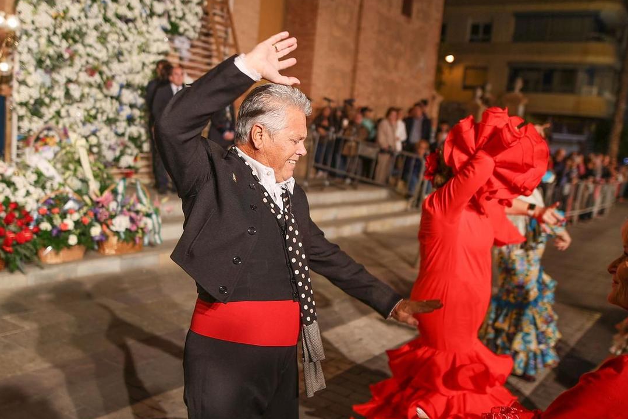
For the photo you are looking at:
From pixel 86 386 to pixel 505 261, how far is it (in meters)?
3.95

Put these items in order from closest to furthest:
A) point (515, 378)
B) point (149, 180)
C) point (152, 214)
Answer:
1. point (515, 378)
2. point (152, 214)
3. point (149, 180)

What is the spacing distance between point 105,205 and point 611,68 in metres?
39.3

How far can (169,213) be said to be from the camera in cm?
1018

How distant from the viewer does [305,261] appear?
2668 mm

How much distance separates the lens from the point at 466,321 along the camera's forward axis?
412 cm

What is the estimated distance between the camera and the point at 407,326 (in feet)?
24.0

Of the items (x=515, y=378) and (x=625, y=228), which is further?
(x=515, y=378)

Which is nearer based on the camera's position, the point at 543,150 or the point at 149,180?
the point at 543,150

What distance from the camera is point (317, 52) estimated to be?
16660mm

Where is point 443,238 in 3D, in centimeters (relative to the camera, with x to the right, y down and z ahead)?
(83, 19, 415)

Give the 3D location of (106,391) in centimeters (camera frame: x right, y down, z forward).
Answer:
(-157, 137, 466)

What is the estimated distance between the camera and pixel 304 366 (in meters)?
2.78

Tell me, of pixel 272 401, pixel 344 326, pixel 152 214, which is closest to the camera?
pixel 272 401

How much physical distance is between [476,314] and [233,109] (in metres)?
10.1

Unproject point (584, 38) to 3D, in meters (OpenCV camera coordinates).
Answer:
(16.42, -10.38, 39.41)

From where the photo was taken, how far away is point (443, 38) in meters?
43.9

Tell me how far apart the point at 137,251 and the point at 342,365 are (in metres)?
3.81

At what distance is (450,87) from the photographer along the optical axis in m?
43.8

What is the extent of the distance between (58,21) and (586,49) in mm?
36371

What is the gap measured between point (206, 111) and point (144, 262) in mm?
6490

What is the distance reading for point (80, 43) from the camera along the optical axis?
33.5ft

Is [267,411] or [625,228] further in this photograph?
[267,411]
